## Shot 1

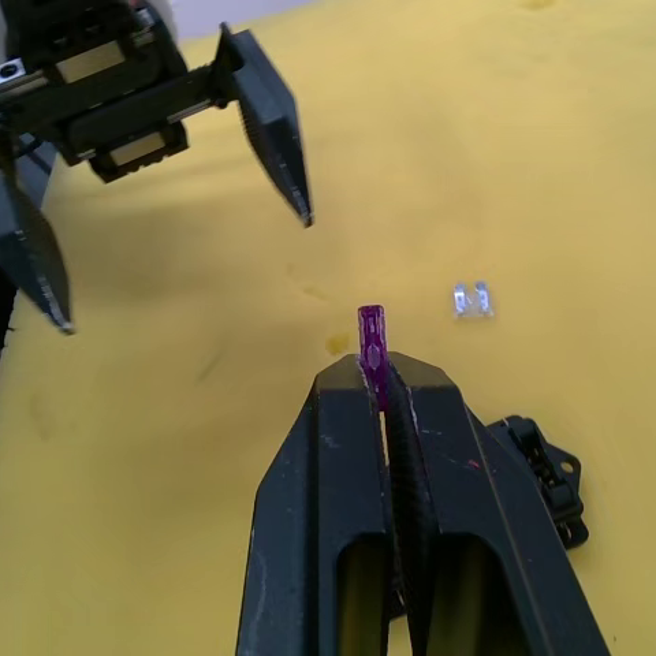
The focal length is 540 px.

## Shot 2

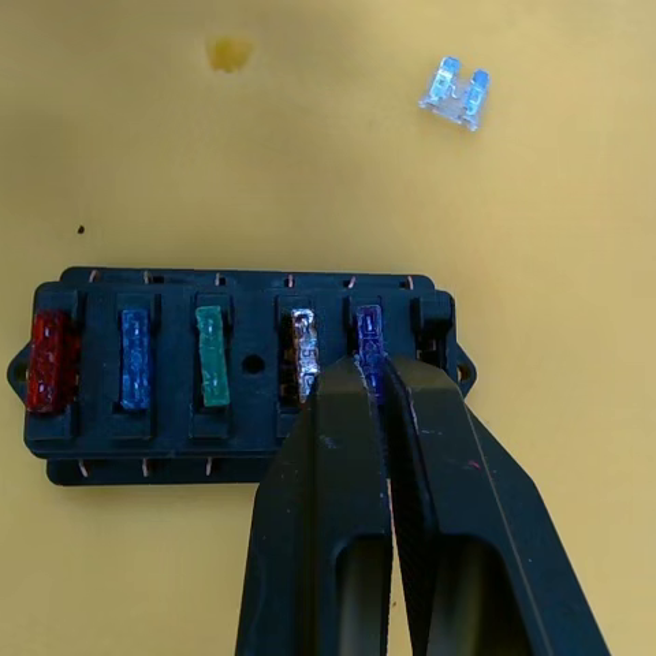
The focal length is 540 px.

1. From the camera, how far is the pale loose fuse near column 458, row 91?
15.6 cm
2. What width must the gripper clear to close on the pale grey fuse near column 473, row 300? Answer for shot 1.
1.7 cm
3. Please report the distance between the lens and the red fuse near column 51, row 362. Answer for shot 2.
10.0 cm
